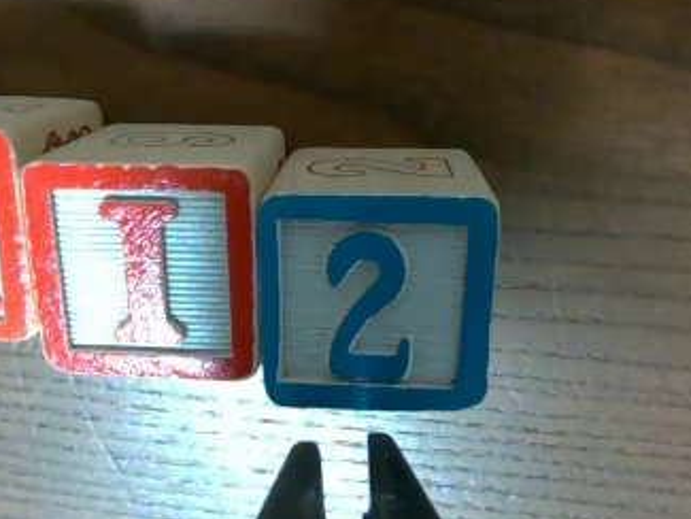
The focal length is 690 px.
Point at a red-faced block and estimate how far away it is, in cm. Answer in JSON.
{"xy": [141, 194], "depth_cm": 8.6}
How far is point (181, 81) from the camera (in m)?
0.111
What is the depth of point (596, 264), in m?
0.115
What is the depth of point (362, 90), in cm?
10.9
